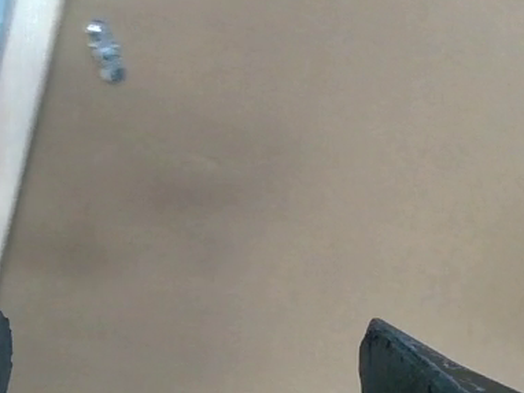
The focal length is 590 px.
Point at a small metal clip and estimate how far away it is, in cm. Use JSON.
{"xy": [103, 47], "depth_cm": 22.5}
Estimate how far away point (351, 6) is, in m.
0.255
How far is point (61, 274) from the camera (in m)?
0.245
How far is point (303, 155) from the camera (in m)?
0.262
